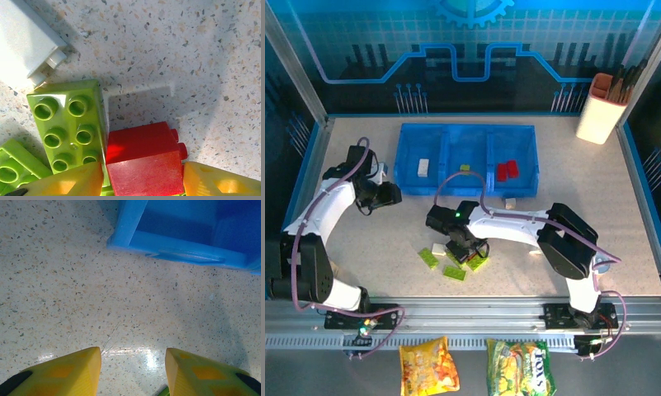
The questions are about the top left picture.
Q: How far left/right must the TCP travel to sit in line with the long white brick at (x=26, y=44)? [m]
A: 0.053 meters left
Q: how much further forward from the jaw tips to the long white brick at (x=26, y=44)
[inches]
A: 0.5 inches
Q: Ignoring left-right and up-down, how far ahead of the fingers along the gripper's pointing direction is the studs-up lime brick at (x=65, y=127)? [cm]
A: 0.6 centimeters
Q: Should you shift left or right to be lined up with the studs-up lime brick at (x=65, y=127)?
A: left
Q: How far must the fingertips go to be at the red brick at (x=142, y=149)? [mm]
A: 12 millimeters
